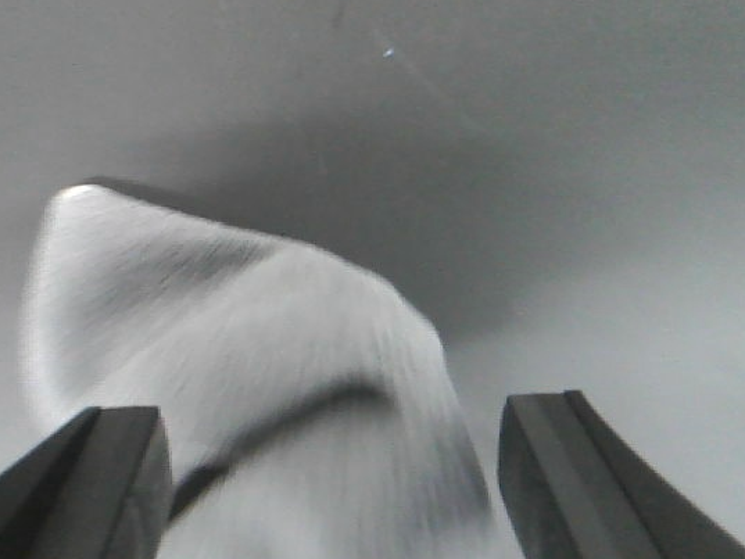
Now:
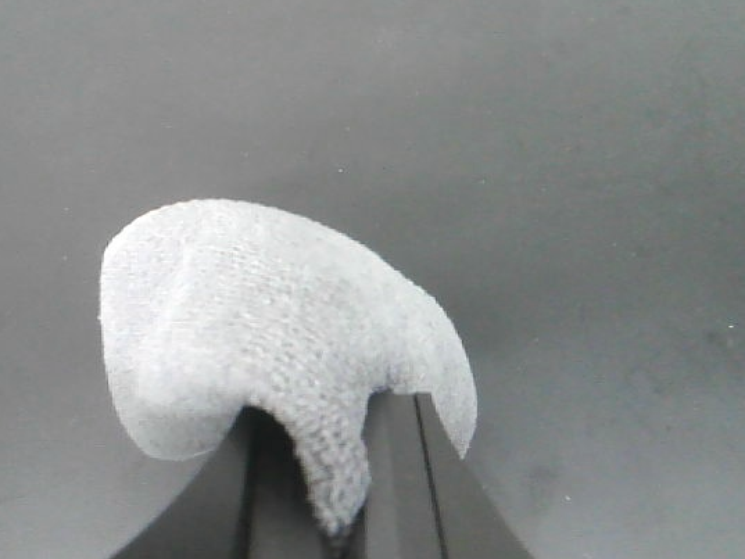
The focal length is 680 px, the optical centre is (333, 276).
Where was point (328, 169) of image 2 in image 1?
[358, 53]
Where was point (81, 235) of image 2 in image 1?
out of view
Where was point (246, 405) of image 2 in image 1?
moved
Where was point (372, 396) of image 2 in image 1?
moved
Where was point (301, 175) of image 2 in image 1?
[311, 60]
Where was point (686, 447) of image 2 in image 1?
out of view
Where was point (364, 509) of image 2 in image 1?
moved
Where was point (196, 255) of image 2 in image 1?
moved
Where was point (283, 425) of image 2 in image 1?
moved
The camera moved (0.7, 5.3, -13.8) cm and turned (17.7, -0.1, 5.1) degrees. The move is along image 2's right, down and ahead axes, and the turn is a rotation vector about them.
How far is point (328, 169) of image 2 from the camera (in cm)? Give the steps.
Match in image 1: (358, 53)
Lens distortion: small
Corrected for the turn = (358, 53) rotated by (-17.7, 0.1, -5.1) degrees = (348, 269)
Parallax in y = 269 - 169 = 100 px
Pixels from centre = 269 - 276 = -7 px
Depth = (focal length * move down - pixels from centre * move ahead) / parallax = (680 * 5.3 - (-7) * (-13.8)) / 100 = (3604 - 96.6) / 100 = 3507.4 / 100 = 35.1 cm
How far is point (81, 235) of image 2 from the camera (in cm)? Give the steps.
Match in image 1: out of view, so can't triangulate
Estimated depth: about 33.6 cm
